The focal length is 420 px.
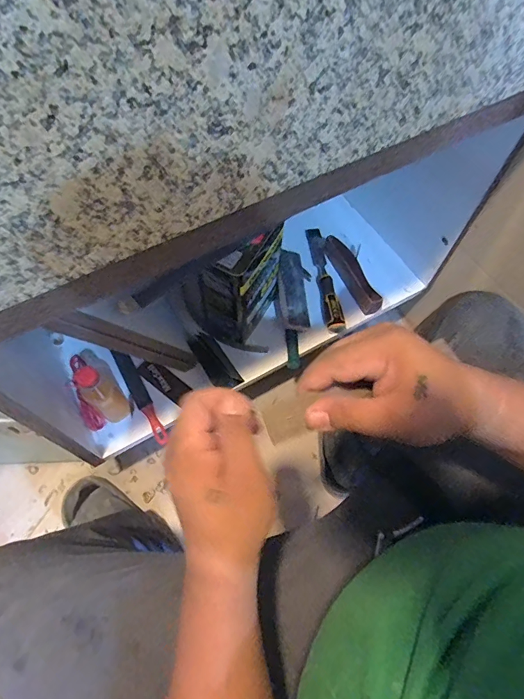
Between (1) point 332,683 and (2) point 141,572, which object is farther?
(2) point 141,572

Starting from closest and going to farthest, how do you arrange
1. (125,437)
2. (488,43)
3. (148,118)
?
(148,118), (488,43), (125,437)

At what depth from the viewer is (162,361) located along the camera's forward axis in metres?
0.733

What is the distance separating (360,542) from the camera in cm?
39.9

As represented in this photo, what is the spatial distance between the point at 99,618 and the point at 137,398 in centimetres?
48.2

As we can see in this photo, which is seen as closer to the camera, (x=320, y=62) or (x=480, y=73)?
(x=320, y=62)

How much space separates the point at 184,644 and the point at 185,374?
22.71 inches

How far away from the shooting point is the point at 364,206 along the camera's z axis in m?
1.017

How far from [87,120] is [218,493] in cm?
23.2

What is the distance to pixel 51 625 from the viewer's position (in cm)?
34.1

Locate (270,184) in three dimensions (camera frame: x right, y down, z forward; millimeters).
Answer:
(8, -143, 364)

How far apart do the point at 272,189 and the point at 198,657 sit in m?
0.352

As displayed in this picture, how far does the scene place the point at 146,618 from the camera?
352 mm

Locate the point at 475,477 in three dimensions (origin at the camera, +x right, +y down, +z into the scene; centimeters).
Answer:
(21.1, 12.7, 41.5)

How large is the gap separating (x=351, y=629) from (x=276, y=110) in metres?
0.376

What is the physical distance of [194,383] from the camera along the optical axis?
0.814 meters

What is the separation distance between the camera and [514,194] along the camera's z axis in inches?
27.14

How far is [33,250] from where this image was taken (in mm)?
291

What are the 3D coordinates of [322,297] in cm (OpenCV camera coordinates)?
(13.2, -11.4, 90.9)

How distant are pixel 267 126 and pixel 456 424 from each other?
25.0 centimetres

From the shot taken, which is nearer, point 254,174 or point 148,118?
point 148,118

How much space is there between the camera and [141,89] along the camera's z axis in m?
0.243

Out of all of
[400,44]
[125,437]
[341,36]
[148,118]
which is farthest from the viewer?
[125,437]
